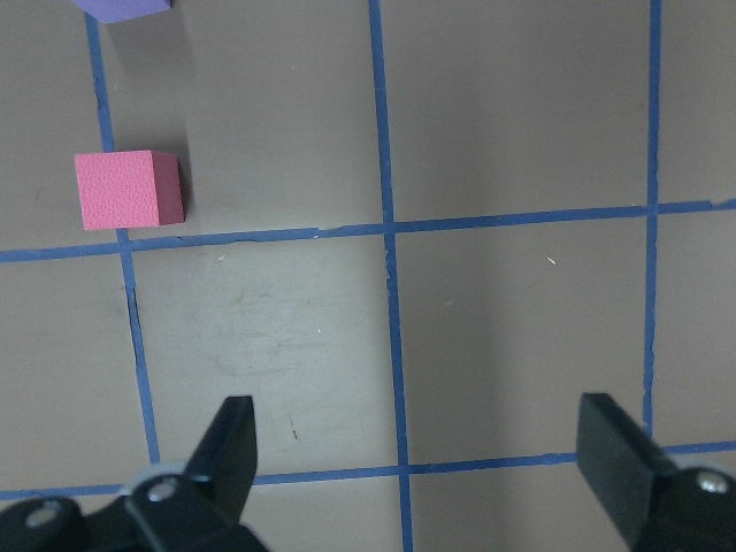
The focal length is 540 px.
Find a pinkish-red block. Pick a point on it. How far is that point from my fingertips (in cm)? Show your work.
Where the fingertips would meet: pixel (416, 404), depth ≈ 15.9 cm
Pinkish-red block: pixel (129, 189), depth ≈ 42.0 cm
Ahead = object depth - fingertip depth = 42.0 - 15.9 = 26.1 cm
Right of the fingertips ≈ -20.5 cm
Down from the fingertips ≈ -10.5 cm
Straight-line distance = sqrt(ahead^2 + right^2 + down^2) = sqrt(26.1^2 + (-20.5)^2 + (-10.5)^2) = 34.8 cm
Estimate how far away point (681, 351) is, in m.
0.509
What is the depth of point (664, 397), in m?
0.517
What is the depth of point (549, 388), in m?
0.514
